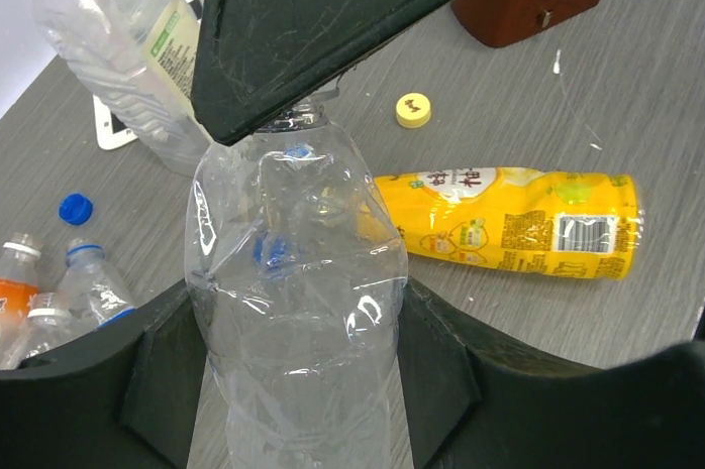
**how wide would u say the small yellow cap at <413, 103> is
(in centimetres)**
2.9 centimetres

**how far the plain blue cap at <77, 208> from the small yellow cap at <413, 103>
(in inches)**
13.3 inches

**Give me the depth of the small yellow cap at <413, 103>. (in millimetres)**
382 millimetres

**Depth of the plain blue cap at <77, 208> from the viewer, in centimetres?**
43.1 centimetres

